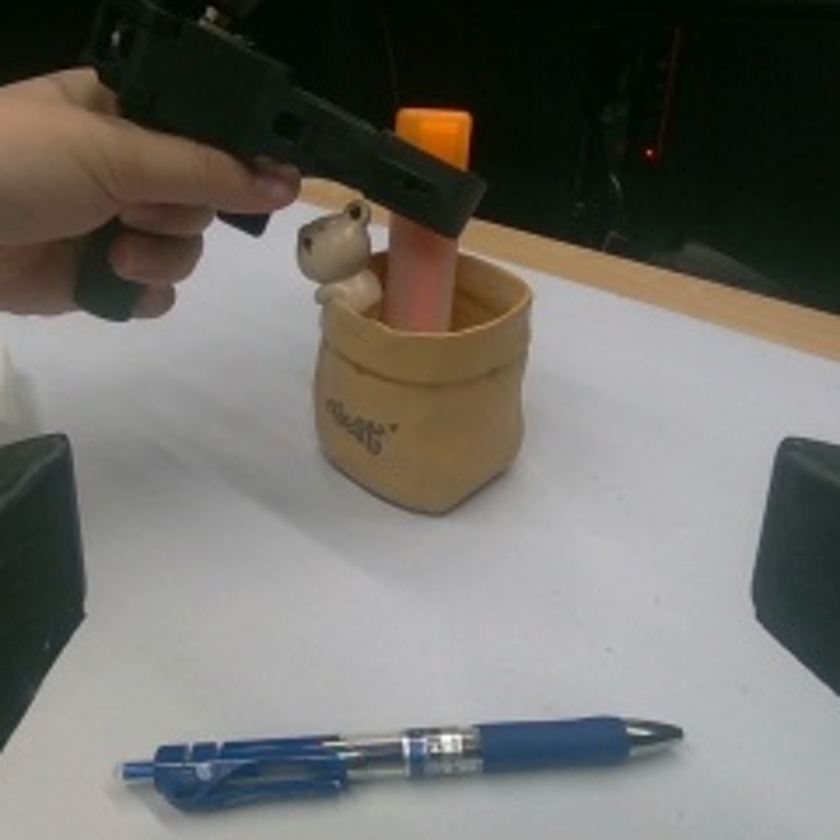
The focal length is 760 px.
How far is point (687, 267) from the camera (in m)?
2.011
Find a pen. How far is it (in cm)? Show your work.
Location: (414, 754)
Edges: (127, 781), (676, 742)
Size in pixels = sqrt((676 - 127)**2 + (781 - 742)**2) = 550 px
True size ~ 14.5 cm
Distance from the camera = focal length * true size / size in pixels = 760 * 14.5 / 550 = 20.0 cm
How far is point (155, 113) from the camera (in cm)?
23.2
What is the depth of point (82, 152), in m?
0.226
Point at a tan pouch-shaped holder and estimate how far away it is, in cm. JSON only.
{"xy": [425, 421], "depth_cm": 26.4}
